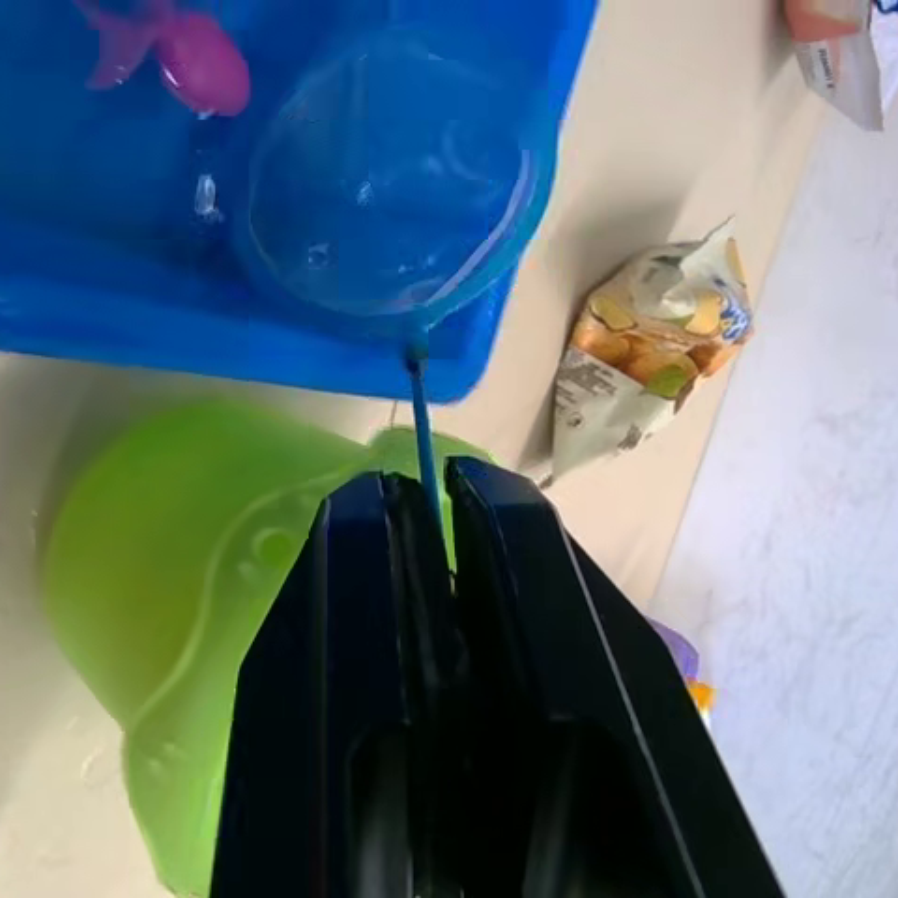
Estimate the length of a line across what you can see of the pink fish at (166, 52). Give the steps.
True size ~ 3.2 cm
Opposite edges: (100, 37), (247, 71)
Size in the image = sqrt((247 - 100)**2 + (71 - 37)**2) = 151 px
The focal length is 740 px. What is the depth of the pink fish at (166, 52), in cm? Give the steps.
Depth = focal length * true size / size in the image = 740 * 3.2 / 151 = 15.7 cm
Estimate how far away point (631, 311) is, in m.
0.348
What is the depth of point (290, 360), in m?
0.170
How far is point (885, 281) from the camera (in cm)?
60.1
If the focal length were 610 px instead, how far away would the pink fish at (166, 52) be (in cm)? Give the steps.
Depth = focal length * true size / size in the image = 610 * 3.2 / 151 = 12.9 cm
